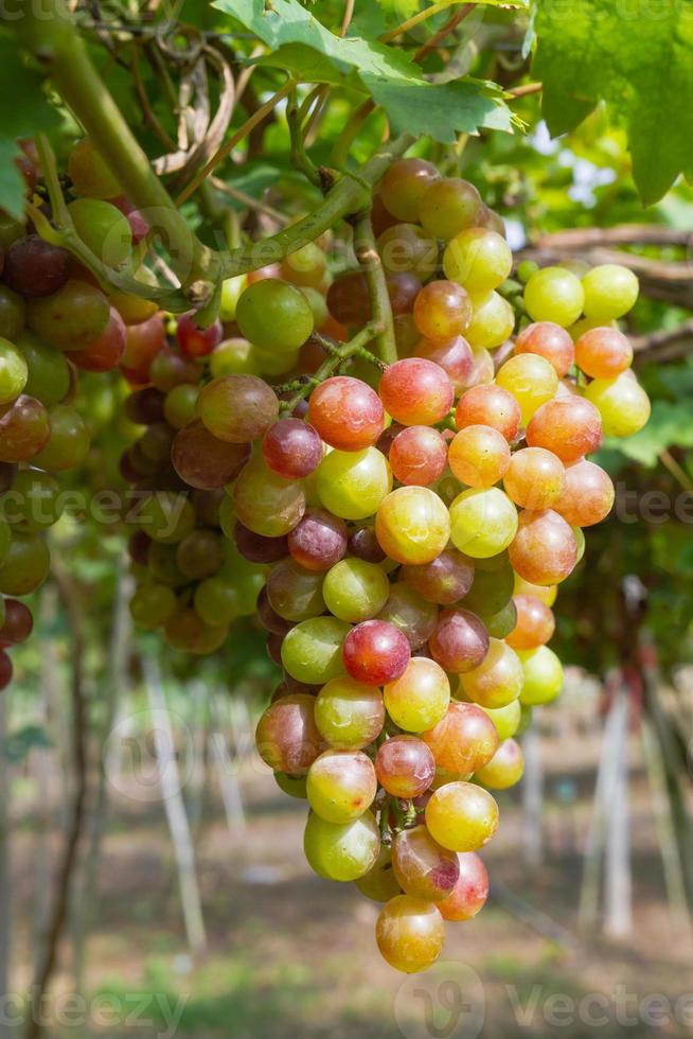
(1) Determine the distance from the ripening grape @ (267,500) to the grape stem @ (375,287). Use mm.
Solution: 73 millimeters
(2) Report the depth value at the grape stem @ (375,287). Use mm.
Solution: 420 millimeters
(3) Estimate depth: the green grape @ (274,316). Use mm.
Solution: 416 millimeters
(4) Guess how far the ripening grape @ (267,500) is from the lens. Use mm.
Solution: 400 millimeters
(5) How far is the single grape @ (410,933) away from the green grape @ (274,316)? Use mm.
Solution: 178 millimeters
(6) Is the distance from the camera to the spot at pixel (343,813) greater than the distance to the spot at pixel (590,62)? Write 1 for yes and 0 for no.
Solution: 0
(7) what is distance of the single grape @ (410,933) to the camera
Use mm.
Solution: 393 millimeters
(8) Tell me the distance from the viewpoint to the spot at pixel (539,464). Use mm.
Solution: 411 millimeters
